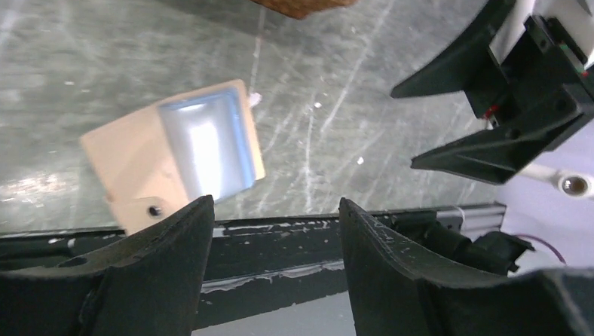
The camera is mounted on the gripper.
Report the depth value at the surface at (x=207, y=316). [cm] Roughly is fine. 35 cm.
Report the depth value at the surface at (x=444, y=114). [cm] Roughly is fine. 51 cm.
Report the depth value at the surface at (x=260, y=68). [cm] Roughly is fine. 32 cm.
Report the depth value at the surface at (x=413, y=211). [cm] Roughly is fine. 53 cm.
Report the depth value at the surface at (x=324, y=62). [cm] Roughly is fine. 36 cm.
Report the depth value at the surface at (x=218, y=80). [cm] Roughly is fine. 30 cm.
